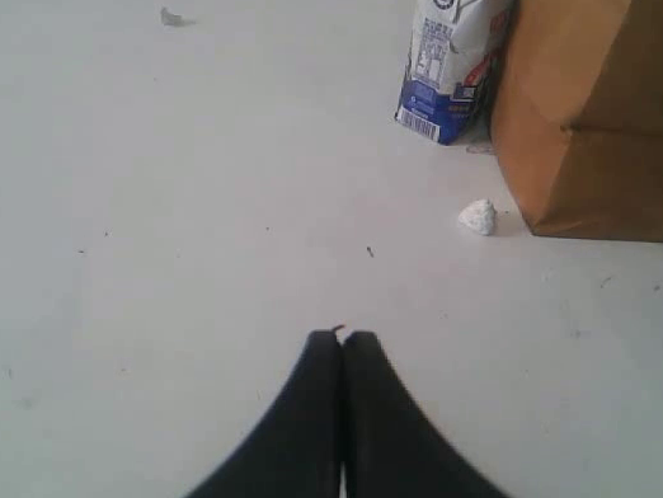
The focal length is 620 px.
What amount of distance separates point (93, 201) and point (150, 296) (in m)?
0.076

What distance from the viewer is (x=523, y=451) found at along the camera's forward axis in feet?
0.838

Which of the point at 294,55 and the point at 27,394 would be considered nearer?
the point at 27,394

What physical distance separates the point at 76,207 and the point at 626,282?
0.290 m

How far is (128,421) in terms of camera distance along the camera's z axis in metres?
0.251

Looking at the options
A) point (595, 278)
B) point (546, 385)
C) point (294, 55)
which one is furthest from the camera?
point (294, 55)

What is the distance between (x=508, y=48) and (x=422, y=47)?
0.049m

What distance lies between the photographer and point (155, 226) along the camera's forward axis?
32.6 cm

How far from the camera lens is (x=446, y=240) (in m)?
0.337

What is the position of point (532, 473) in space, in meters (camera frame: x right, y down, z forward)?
(0.078, 0.086, 0.250)

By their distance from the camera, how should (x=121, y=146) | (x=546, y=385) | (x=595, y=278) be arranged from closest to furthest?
(x=546, y=385) → (x=595, y=278) → (x=121, y=146)

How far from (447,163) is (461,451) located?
0.618ft

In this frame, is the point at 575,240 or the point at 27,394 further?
the point at 575,240

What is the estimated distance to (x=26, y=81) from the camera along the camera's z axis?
1.341ft

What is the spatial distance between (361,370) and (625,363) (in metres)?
0.233

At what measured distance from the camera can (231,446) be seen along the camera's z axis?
0.809 feet

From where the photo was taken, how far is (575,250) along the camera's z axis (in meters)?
0.340

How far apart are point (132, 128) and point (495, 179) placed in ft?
0.736

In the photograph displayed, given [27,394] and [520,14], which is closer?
[27,394]

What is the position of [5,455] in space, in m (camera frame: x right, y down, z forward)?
(-0.119, 0.075, 0.237)

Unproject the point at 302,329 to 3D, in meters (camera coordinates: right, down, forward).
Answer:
(-0.013, 0.037, 0.288)

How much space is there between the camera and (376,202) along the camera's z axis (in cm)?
35.4

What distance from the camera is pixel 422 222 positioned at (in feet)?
1.131
